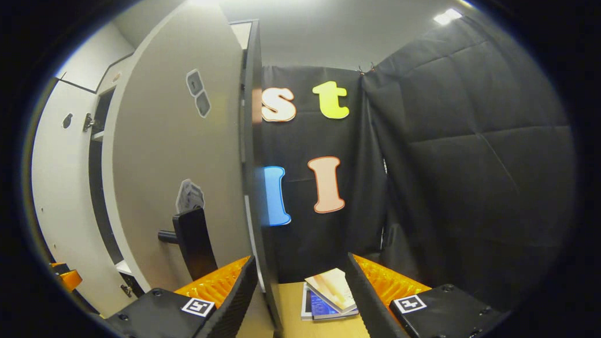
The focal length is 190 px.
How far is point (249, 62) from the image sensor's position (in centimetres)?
32.2

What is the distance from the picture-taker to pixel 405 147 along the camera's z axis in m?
0.742

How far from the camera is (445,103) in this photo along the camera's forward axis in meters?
0.492

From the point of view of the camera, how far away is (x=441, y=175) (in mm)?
552

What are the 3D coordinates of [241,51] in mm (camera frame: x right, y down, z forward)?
(-128, -297, 312)

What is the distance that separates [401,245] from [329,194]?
1.715 ft

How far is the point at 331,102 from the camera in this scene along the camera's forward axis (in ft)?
3.219

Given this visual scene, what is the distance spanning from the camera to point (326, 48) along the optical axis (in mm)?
1078

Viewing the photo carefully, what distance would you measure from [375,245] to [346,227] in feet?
0.728

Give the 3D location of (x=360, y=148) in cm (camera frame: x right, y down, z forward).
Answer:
(33.5, -13.5, 98.2)

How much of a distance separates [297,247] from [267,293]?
55.6cm

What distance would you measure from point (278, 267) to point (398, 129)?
0.972m

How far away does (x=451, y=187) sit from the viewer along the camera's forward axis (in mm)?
503

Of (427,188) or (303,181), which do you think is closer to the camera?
(427,188)

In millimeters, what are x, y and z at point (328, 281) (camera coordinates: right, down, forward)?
(117, 516, 617)

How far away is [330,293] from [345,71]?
1.376 meters

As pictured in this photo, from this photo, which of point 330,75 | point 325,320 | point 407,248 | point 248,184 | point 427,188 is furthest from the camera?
point 330,75

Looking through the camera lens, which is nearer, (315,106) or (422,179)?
(422,179)

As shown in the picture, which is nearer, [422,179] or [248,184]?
[248,184]

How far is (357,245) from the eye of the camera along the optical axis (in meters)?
0.908

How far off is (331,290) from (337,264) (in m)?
0.358

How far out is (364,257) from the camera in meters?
0.892

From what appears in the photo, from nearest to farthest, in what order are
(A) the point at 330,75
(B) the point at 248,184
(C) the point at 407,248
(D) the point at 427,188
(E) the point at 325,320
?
(B) the point at 248,184 < (E) the point at 325,320 < (D) the point at 427,188 < (C) the point at 407,248 < (A) the point at 330,75
